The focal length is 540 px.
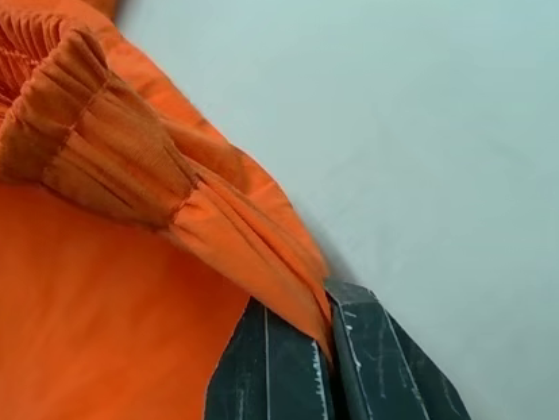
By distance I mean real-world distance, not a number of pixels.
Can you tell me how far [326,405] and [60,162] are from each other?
51mm

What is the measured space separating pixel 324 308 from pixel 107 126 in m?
0.041

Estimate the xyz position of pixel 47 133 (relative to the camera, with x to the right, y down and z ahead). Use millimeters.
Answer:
(-33, -11, 77)

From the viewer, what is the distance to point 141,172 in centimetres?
8.1

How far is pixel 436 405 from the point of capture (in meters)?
0.062

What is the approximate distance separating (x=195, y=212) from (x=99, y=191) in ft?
0.049

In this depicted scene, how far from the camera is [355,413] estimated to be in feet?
0.199

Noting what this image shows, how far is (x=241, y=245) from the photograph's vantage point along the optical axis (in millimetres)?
77

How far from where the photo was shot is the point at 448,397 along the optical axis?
0.063 metres

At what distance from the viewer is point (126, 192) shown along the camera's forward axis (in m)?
0.080

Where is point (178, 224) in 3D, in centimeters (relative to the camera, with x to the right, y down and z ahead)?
(-1.5, 0.2, 8.0)

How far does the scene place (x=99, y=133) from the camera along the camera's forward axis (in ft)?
0.260

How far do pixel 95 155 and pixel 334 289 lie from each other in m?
0.040

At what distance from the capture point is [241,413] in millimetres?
60

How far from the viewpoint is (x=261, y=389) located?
0.063 m

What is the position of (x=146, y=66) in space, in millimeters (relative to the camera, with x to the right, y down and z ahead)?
(-31, -33, 127)

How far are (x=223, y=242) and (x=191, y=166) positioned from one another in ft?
0.048
